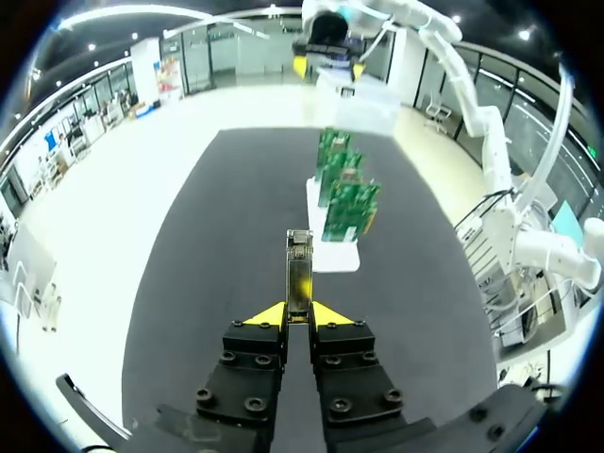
What is the distance between the camera and pixel [333, 274]? Roughly 0.32 metres
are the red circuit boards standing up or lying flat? Standing up, but they're green.
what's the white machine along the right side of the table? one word Robot
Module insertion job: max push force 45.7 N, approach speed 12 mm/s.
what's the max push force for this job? 45.7 N
am i right that pixel [248, 217] is further from camera than the slim metal optical module near [299, 274] Yes
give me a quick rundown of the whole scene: A black gripper with yellow fingertips is holding a slim metal module over a dark grey tabletop. Green circuit boards stand upright on a white base further up the table, with a white robot arm on the right and another gripper at the top. Behind that is a bright room with a pale floor, glass partitions and a dark ceiling.
dist the slim metal optical module near [299, 274] to pixel [248, 217]? Roughly 0.28 metres
